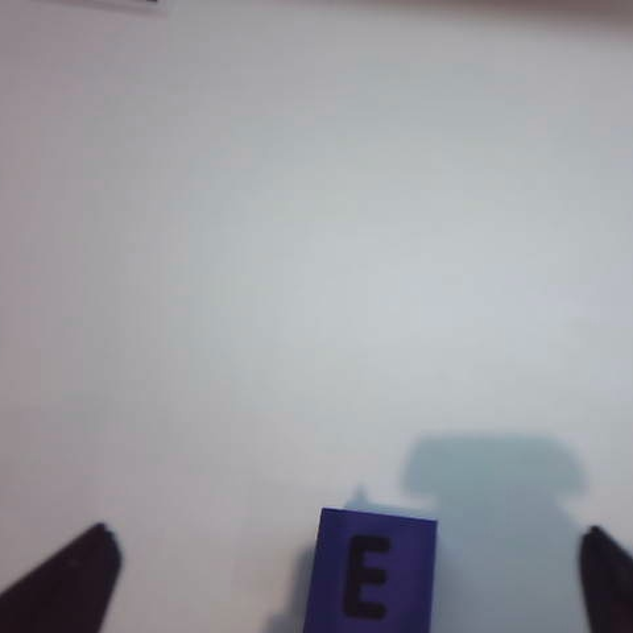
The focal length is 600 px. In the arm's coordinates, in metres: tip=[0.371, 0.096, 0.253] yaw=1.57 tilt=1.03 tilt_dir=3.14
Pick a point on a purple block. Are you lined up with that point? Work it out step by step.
Purple block: at (372, 575)
Where the gripper would land if lowered vertically: (385, 596)
Offset right in the picture ≈ -0.006 m
Offset up in the picture ≈ 0.008 m
Picture right, in the arm's axes = (cos(yaw), sin(yaw)) = (cos(1.57), sin(1.57)) = (0.001, 1.000)
Picture up, in the arm's axes = (-sin(yaw), cos(yaw)) = (-1.000, 0.001)
Move = offset right × picture right + offset up × picture up = -0.006 × (0.001, 1.000) + 0.008 × (-1.000, 0.001) = (-0.008, -0.006) m
New position = tip + move = (0.371, 0.096) + (-0.008, -0.006) = (0.363, 0.090) m
Distance to move = √((-0.008)² + (-0.006)²) = 0.010 m
Lined up (within 0.02 m)? 0.010 < 0.02, so yes
